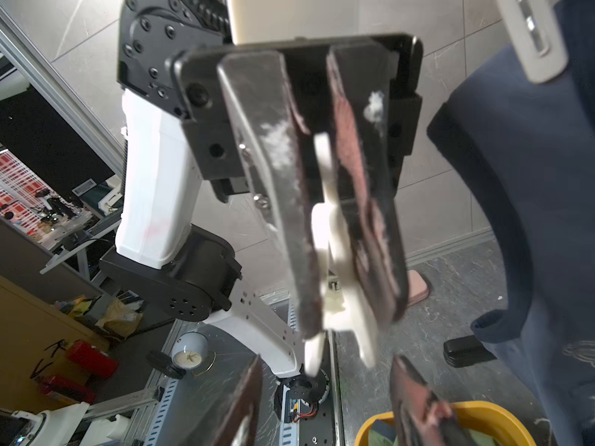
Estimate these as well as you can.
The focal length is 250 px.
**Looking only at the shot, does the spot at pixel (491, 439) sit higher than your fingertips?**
No.

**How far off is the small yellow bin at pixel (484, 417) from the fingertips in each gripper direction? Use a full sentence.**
Reaching the small yellow bin at pixel (484, 417) means the fingers travel 22.6 cm to the right, 31.2 cm down and 14.8 cm forward.

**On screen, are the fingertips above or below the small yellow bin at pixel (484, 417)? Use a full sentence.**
The fingertips appear above the small yellow bin at pixel (484, 417) in the photo.

